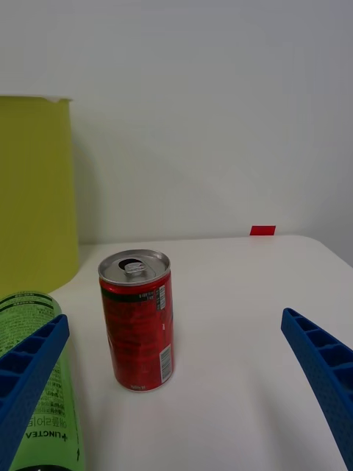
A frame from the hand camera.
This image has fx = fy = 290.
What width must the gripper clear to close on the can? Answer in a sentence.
A gripper closing on the can needs an opening of about 50 mm.
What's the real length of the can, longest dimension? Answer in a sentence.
The span of the can along its longest direction is 113 mm.
